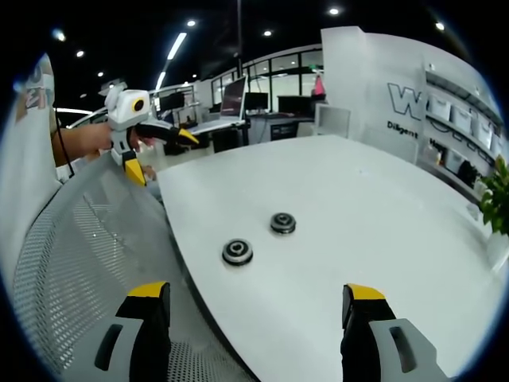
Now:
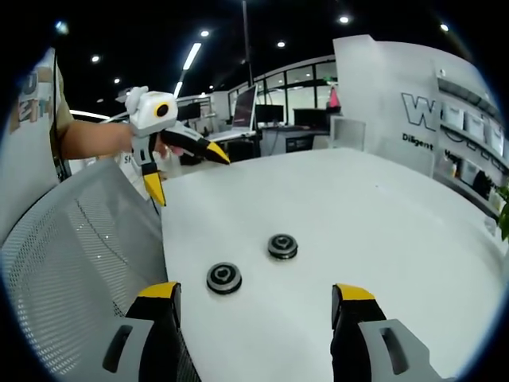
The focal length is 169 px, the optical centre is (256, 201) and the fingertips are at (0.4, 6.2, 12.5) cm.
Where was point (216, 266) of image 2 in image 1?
[230, 241]
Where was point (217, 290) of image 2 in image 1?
[233, 262]
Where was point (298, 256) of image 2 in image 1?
[297, 231]
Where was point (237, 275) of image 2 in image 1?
[249, 249]
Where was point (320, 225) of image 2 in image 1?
[313, 205]
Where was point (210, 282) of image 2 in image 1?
[226, 256]
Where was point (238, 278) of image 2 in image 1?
[250, 251]
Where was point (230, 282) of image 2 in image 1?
[244, 255]
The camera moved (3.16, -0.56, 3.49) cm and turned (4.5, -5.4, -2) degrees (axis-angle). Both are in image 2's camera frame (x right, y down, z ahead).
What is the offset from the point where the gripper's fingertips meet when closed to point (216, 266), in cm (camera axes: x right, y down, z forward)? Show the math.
Match in image 1: (230, 241)
Lens distortion: small
Without the rotation = (230, 241) rotated by (-4.5, 5.4, 2) degrees = (244, 254)
Shift in x = 244 − 216 = 28 px
Pixels from centre = 244 − 256 = -12 px
Depth = (focal length × move right − pixels from centre × move ahead) ÷ shift = (169 × 3.16 − (-12) × 3.49) ÷ 28 = (534.04 − (-41.88)) ÷ 28 = 575.92 ÷ 28 = 20.6 cm
Right of the camera ≈ -5.2 cm
Down from the camera ≈ 8.4 cm
From the fingertips = (right, down, depth) − fingertips = (-5.2, 8.4, 20.6) − (0.4, 6.2, 12.5) = (-5.6, 2.2, 8.1) cm
Would the fingertips close on that exact spot? no
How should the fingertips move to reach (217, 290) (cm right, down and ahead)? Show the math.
Match in image 1: (233, 262)
Lens distortion: too large to triangulate
Estimated depth ≈ 17.4 cm
Right of the camera ≈ -4.6 cm
Down from the camera ≈ 10.3 cm
From the fingertips = (right, down, depth) − fingertips = (-4.6, 10.3, 17.4) − (0.4, 6.2, 12.5) = (-5.0, 4.1, 4.9) cm
Would the fingertips close on that exact spot? no
